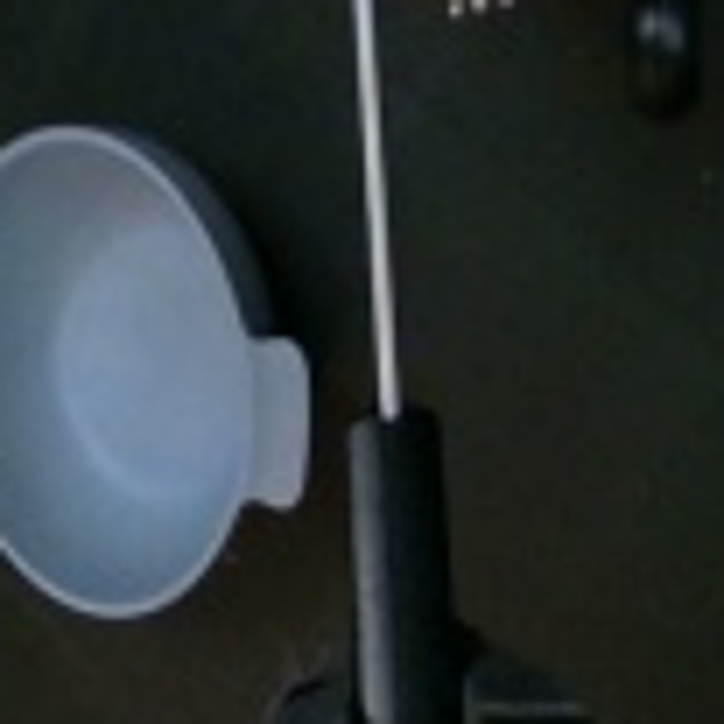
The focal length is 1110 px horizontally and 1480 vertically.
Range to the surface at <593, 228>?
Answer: About 35.7cm from the camera.
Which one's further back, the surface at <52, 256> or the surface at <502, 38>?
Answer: My answer is the surface at <52, 256>.
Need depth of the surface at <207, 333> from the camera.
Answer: About 40.8cm from the camera.
